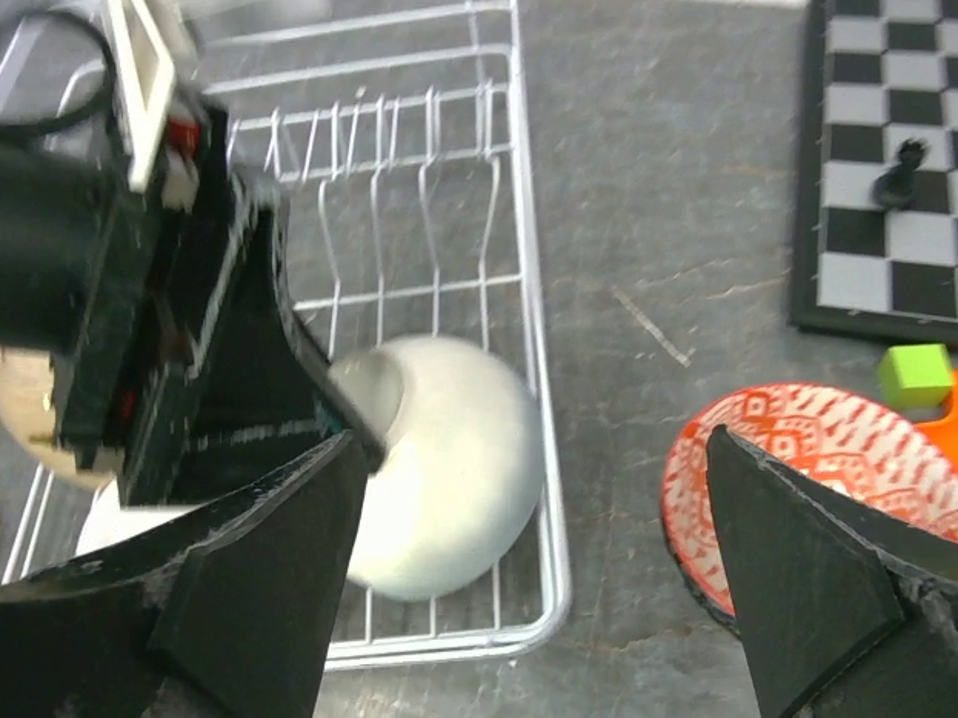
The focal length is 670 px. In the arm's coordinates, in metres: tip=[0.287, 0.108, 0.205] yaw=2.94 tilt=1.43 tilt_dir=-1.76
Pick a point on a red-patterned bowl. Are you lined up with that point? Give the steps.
Red-patterned bowl: pixel (831, 434)
Where the gripper would land if lowered vertically: (582, 613)
Offset right in the picture ≈ 0.116 m
Offset up in the picture ≈ 0.066 m
Picture right, in the arm's axes = (cos(yaw), sin(yaw)) = (cos(2.94), sin(2.94)) = (-0.980, 0.200)
Picture up, in the arm's axes = (-sin(yaw), cos(yaw)) = (-0.200, -0.980)
Move = offset right × picture right + offset up × picture up = 0.116 × (-0.980, 0.200) + 0.066 × (-0.200, -0.980) = (-0.127, -0.041) m
Target = tip + move = (0.287, 0.108) + (-0.127, -0.041) = (0.160, 0.067) m
Distance to move = √((-0.127)² + (-0.041)²) = 0.133 m
Lined up (within 0.02 m)? 0.133 ≥ 0.02, so no
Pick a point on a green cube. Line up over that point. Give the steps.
Green cube: pixel (917, 380)
Where the gripper would land if lowered vertically: (582, 613)
Offset right in the picture ≈ 0.171 m
Offset up in the picture ≈ 0.101 m
Picture right, in the arm's axes = (cos(yaw), sin(yaw)) = (cos(2.94), sin(2.94)) = (-0.980, 0.200)
Picture up, in the arm's axes = (-sin(yaw), cos(yaw)) = (-0.200, -0.980)
Move = offset right × picture right + offset up × picture up = 0.171 × (-0.980, 0.200) + 0.101 × (-0.200, -0.980) = (-0.188, -0.065) m
Target = tip + move = (0.287, 0.108) + (-0.188, -0.065) = (0.099, 0.043) m
Distance to move = √((-0.188)² + (-0.065)²) = 0.199 m
Already lined up (within 0.02 m)? 0.199 ≥ 0.02, so no
